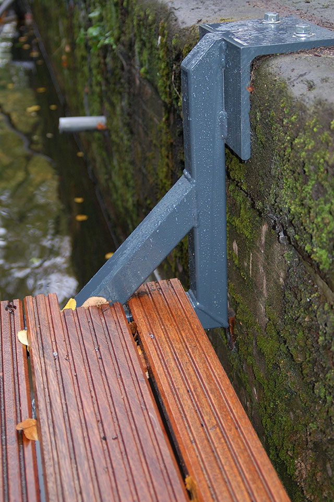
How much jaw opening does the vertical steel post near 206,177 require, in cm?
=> ~6.4 centimeters.
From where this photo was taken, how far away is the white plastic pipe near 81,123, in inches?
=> ~128.6 inches.
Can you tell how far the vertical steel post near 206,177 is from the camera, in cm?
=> ~172.2 centimeters.
